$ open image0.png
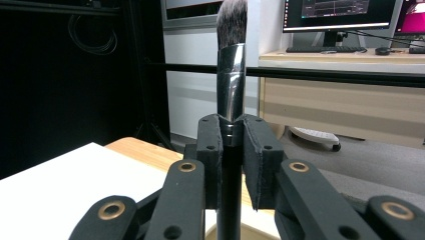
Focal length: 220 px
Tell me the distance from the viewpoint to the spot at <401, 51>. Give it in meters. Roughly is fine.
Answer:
The spot at <401, 51> sits about 1.1 metres away.
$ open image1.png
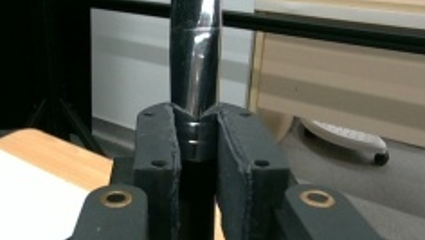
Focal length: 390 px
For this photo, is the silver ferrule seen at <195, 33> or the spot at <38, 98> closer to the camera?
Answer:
The silver ferrule seen at <195, 33> is in front.
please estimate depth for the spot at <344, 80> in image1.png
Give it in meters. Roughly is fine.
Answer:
1.3 metres.
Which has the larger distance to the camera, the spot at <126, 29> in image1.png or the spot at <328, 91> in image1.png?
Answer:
My answer is the spot at <126, 29> in image1.png.
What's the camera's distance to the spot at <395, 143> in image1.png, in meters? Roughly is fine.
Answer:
The spot at <395, 143> in image1.png sits about 2.0 metres away.
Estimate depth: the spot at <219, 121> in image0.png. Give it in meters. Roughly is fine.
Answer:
It's about 0.1 metres away.
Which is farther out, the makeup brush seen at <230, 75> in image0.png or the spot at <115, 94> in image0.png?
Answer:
It would be the spot at <115, 94> in image0.png.
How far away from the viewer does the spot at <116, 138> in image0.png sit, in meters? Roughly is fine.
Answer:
1.5 metres from the camera.
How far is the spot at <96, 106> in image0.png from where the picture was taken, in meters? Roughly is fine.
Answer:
About 1.4 metres from the camera.
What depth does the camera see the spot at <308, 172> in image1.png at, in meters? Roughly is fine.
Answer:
Depth: 1.7 metres.
